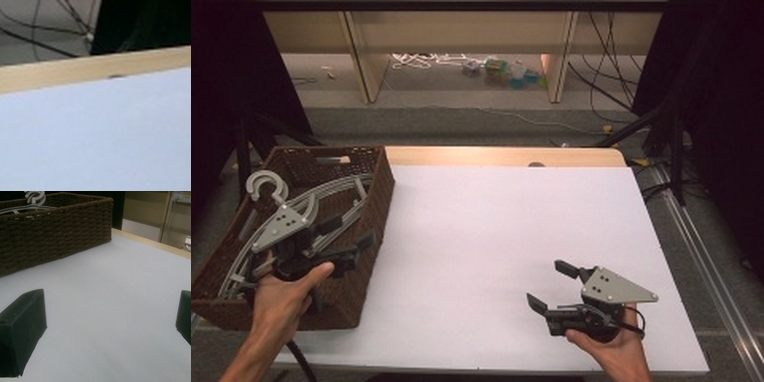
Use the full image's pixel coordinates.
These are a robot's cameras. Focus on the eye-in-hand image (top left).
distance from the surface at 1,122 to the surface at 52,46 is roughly 172.4 cm
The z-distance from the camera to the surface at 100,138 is 47.2 cm.
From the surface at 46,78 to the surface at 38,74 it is 1.5 cm.
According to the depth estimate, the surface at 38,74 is 59.7 cm from the camera.
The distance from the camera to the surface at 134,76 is 61.6 cm.
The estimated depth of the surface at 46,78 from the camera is 59.1 cm.
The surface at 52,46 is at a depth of 215.7 cm.
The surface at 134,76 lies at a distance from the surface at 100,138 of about 16.8 cm.
